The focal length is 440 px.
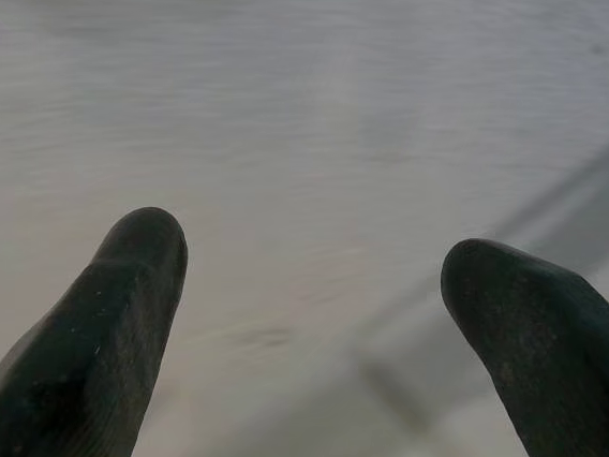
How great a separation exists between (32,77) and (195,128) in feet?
0.14

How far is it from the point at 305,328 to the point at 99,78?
0.13 metres

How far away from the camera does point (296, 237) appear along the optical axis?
16.3cm

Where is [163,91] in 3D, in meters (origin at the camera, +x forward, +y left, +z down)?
(0.119, 0.040, -0.038)

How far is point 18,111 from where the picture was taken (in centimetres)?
11.8

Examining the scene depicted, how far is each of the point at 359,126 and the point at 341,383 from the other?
0.15 meters

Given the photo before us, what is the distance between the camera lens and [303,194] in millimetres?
151

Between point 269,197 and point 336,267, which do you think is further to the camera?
point 336,267

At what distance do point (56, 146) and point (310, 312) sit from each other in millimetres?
117

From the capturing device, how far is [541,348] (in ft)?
0.23

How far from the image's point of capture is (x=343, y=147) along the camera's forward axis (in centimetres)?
14.1

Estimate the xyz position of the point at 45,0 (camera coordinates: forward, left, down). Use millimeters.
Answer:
(101, 62, -55)

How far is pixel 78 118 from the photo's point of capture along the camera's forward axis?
0.12 m

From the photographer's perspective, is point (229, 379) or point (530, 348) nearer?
point (530, 348)

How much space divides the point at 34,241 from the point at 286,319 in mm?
102

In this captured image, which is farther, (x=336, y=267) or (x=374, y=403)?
(x=374, y=403)

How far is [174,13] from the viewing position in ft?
0.35

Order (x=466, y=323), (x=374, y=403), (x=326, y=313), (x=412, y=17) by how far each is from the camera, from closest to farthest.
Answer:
(x=466, y=323) < (x=412, y=17) < (x=326, y=313) < (x=374, y=403)

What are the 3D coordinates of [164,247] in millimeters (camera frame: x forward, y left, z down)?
(86, 28, 4)

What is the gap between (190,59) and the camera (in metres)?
0.12

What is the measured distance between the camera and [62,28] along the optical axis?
105 mm

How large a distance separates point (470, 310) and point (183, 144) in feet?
0.30

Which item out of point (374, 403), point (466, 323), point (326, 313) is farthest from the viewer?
point (374, 403)
